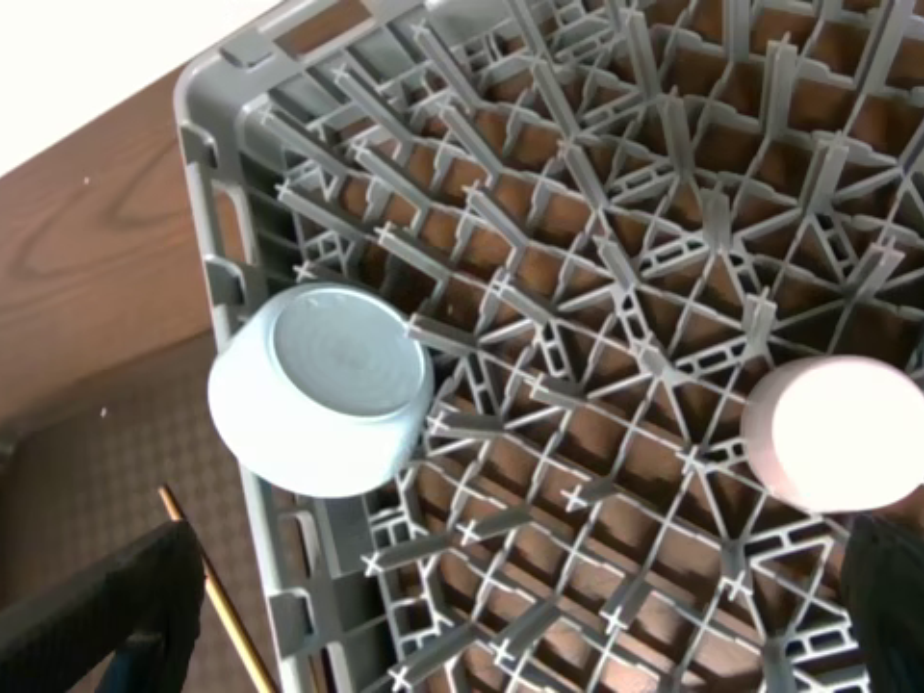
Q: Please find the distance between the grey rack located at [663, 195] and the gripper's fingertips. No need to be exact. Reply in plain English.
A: The separation between the fingertips and the grey rack measures 12 inches.
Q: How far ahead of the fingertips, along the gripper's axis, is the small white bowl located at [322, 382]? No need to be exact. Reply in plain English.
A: The gripper's remaining advance to be level with the small white bowl located at [322, 382] is 8 inches.
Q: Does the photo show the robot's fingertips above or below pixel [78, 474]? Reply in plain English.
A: In the photo, the robot's fingertips are below pixel [78, 474].
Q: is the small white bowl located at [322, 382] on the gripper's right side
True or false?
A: false
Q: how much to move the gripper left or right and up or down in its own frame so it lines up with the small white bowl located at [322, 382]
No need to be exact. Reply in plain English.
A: In the gripper's own frame, pointing the fingers straight at the small white bowl located at [322, 382] calls for a shift of 4 inches to the left and 3 inches down.
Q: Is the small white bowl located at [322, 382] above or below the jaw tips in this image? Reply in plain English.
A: The small white bowl located at [322, 382] appears above the jaw tips in the image.
